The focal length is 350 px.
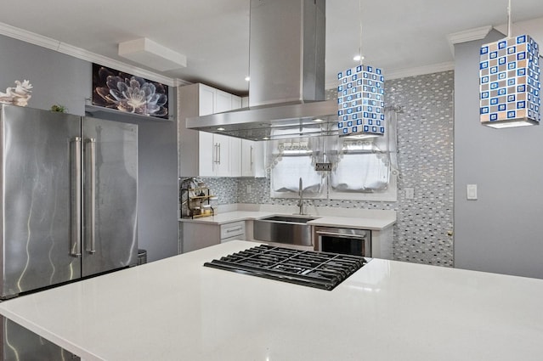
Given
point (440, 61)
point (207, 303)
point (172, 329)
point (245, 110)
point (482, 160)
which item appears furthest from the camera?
point (440, 61)

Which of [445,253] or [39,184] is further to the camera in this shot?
[445,253]

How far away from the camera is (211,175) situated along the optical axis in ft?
13.5

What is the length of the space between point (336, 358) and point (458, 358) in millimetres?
324

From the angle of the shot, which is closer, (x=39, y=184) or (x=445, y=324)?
(x=445, y=324)

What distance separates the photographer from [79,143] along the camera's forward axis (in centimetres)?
246

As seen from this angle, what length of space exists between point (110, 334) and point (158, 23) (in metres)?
2.24

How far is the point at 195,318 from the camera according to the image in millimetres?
1193

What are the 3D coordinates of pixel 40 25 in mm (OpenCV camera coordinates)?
(-1713, -1146, 2573)

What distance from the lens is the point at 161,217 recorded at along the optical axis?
415cm

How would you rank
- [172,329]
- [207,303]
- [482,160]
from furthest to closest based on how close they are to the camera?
[482,160], [207,303], [172,329]

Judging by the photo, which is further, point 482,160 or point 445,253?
point 445,253

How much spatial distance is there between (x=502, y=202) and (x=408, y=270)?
126 centimetres

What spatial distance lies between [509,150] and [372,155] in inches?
56.9

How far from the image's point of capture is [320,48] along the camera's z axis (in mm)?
2157

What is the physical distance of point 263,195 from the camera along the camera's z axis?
4.73m

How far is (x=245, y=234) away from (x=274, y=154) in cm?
114

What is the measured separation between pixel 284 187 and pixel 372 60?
185 centimetres

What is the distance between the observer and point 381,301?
4.43 ft

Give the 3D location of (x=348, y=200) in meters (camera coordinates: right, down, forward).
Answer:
(0.90, 0.23, 4.04)

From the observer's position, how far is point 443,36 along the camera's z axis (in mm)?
2778

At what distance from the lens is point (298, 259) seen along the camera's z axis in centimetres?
196

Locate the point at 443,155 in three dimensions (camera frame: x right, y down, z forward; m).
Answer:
(1.73, -0.26, 3.49)
